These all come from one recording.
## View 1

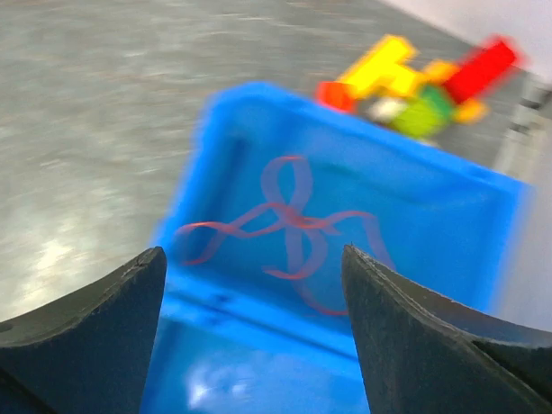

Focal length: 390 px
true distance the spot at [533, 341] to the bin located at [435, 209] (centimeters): 31.3
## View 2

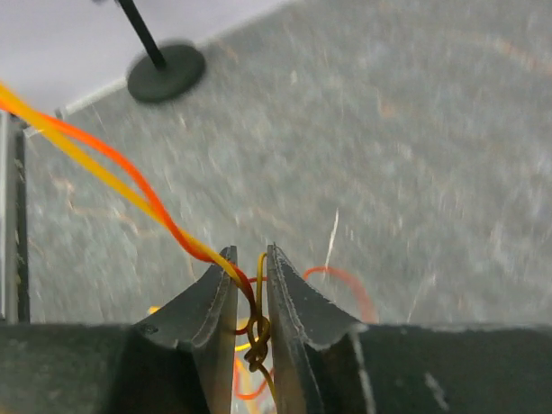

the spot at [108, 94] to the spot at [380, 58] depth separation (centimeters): 8.5
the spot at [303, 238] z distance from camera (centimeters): 37.2
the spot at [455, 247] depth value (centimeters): 33.8
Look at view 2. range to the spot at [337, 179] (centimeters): 39.7
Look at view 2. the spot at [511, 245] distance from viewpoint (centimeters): 32.9
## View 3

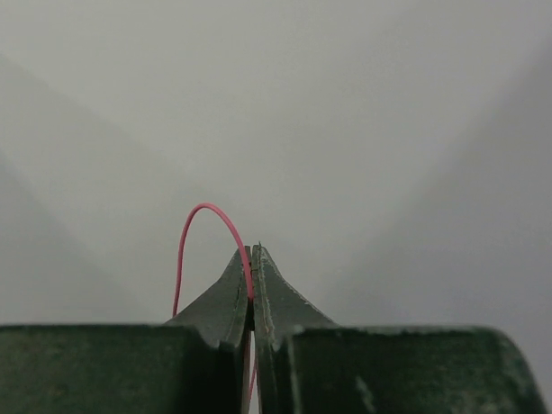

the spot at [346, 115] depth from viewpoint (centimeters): 45.0
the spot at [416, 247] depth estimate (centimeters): 47.7
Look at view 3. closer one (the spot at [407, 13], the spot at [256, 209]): spot at [407, 13]
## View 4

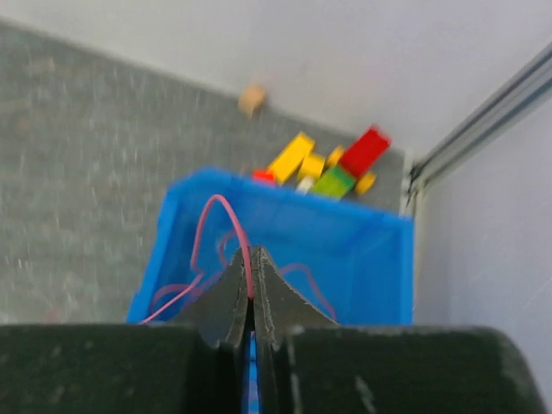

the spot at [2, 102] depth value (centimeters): 44.9
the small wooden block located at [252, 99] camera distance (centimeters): 50.2
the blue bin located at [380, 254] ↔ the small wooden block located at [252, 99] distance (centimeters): 25.2
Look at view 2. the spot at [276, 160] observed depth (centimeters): 42.6
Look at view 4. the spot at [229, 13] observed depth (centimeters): 42.2
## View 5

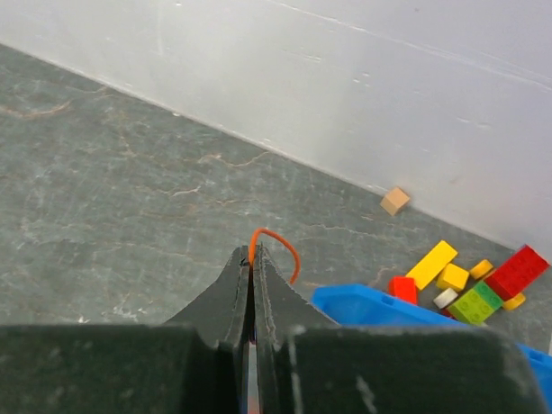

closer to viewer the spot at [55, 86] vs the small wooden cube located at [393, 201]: small wooden cube located at [393, 201]
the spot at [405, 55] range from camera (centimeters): 37.6
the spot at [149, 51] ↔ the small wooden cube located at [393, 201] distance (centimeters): 39.6
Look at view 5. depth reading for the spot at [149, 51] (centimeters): 53.7
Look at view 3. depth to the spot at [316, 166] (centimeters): 48.0
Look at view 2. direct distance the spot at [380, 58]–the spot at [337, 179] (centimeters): 17.6
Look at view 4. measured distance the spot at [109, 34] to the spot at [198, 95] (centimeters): 13.4
